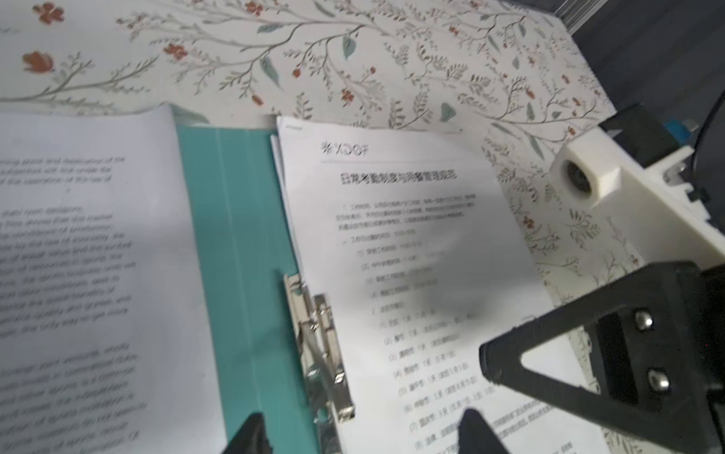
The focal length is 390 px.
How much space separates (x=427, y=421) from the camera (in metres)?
0.248

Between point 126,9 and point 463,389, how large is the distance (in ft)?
1.136

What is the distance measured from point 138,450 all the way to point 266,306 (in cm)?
8.6

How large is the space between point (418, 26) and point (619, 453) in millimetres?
432

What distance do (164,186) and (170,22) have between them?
14.1 centimetres

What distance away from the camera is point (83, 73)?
0.785 ft

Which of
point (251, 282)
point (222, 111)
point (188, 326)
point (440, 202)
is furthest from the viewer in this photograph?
point (440, 202)

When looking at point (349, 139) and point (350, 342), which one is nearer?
point (350, 342)

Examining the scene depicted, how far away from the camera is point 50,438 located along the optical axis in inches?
6.62

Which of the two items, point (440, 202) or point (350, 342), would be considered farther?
point (440, 202)

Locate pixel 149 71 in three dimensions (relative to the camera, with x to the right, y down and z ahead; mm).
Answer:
(-145, -100, 260)

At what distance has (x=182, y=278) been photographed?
21.5 centimetres

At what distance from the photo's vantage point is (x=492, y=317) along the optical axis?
30.7 cm

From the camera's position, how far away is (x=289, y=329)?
233 mm

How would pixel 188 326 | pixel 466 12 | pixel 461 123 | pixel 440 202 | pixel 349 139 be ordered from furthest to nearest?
pixel 466 12 > pixel 461 123 > pixel 440 202 > pixel 349 139 > pixel 188 326

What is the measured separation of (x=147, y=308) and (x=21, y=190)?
0.085m

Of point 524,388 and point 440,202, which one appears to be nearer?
point 524,388

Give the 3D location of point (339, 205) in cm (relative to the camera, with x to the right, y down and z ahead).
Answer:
(-1.7, -1.5, 28.4)

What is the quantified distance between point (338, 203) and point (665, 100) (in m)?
0.634

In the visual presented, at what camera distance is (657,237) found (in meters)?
0.185

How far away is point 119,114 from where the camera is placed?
0.239 meters

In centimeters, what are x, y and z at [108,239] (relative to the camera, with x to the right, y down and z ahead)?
(-13.6, 0.6, 20.7)

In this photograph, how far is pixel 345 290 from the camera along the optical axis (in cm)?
25.9
